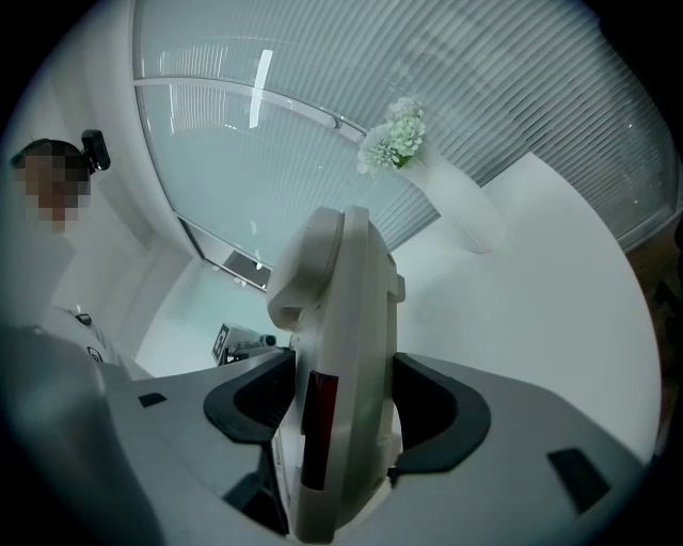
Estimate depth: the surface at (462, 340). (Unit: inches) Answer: 8.6 in
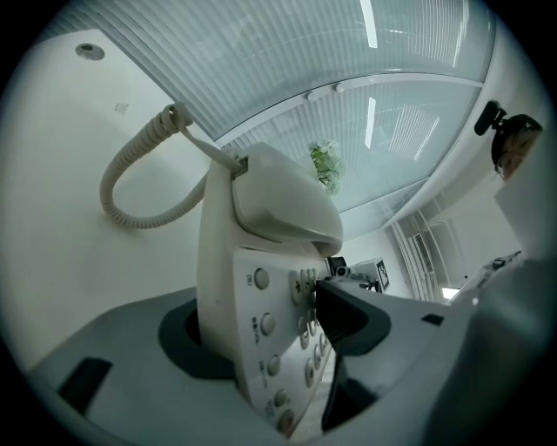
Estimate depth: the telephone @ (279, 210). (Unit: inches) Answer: 2.0 in
